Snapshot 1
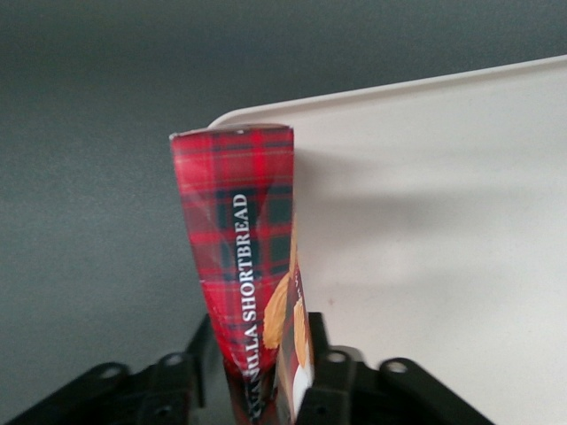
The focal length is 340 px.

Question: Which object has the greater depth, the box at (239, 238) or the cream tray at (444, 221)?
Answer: The cream tray

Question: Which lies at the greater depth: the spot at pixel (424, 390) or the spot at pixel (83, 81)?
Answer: The spot at pixel (83, 81)

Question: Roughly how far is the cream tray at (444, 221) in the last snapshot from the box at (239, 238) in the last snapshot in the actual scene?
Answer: 0.171 m

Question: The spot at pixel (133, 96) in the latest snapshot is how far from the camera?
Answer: 0.208 m

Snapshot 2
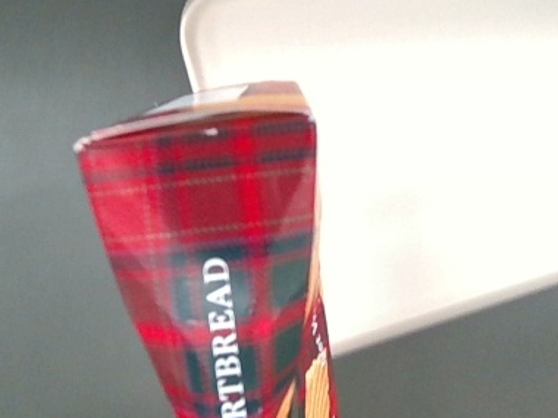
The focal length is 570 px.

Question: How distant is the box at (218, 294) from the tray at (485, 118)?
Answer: 0.376 m

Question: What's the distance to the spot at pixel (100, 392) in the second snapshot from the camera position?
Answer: 0.398 m

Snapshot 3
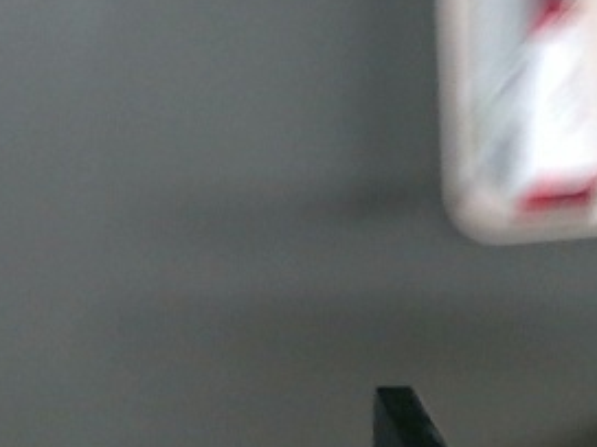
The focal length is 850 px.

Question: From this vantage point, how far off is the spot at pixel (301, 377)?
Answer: 0.533 m

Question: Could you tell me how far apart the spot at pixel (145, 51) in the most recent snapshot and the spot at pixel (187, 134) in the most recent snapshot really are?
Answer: 0.055 m

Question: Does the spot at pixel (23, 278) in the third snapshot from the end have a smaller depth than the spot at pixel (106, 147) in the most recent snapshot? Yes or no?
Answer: Yes

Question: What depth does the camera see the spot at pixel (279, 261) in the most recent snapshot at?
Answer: 0.522 m

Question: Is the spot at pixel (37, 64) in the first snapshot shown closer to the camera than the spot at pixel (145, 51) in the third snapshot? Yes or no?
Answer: Yes

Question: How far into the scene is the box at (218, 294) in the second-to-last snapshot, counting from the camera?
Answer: 0.093 m

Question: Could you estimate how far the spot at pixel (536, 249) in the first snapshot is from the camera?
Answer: 0.235 m

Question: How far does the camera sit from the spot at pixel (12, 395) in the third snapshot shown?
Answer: 0.508 m

